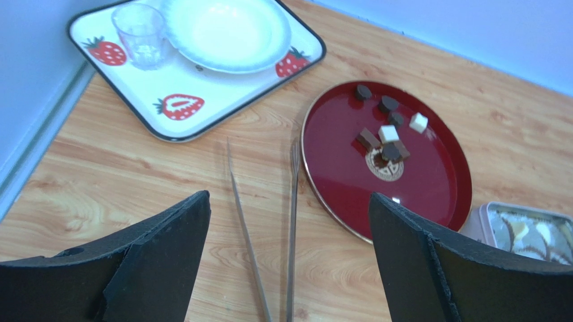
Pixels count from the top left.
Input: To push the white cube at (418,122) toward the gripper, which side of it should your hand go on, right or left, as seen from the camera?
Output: Right.
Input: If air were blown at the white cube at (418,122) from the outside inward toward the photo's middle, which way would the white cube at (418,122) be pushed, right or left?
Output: Left.
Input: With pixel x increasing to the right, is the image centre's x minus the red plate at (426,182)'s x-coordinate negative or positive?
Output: Negative.
